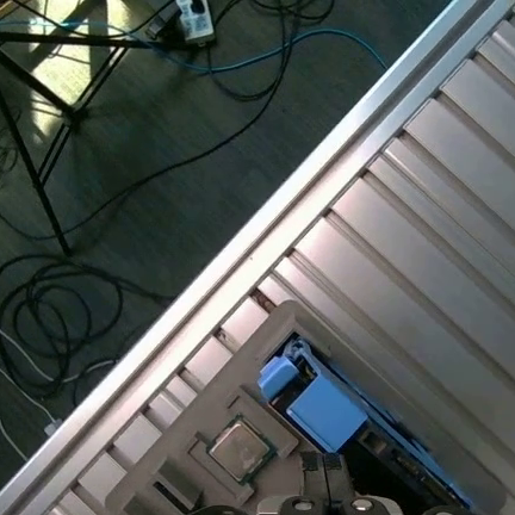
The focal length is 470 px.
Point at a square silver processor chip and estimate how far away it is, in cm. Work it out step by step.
Pixel: (240, 452)
Opposite edges: (222, 433), (256, 467)
Apparent size = sqrt((256 - 222)^2 + (467 - 433)^2) = 48 px
Physical size: about 3.4 cm
Distance = focal length * physical size / apparent size = 470 * 3.4 / 48 = 33.3 cm
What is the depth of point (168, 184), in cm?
117.4
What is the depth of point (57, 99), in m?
1.10
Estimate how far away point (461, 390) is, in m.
0.34
